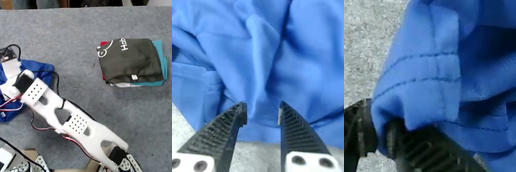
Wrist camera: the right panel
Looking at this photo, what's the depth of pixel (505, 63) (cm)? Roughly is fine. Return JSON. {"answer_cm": 16}
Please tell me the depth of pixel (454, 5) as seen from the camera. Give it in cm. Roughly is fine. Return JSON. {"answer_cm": 13}
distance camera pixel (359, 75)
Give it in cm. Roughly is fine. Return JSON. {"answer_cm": 20}
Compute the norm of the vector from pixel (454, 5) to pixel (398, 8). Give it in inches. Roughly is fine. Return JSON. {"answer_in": 3}
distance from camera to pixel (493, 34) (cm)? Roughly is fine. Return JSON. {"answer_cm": 17}
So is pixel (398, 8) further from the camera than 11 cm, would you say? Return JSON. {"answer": true}
